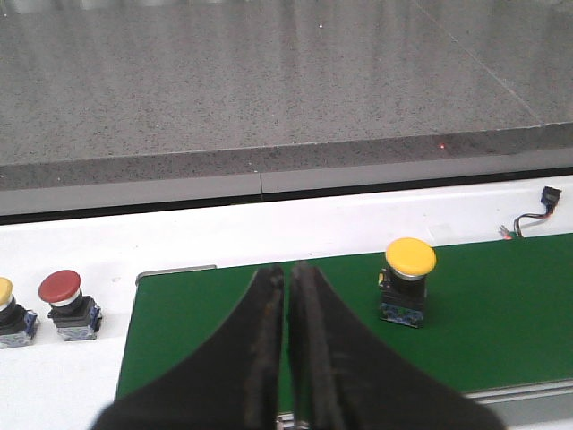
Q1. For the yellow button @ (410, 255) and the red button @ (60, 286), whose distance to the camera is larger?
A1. The red button

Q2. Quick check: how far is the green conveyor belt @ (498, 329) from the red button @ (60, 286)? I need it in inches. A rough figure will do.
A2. 16 inches

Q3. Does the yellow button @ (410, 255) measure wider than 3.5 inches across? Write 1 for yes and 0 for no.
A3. 0

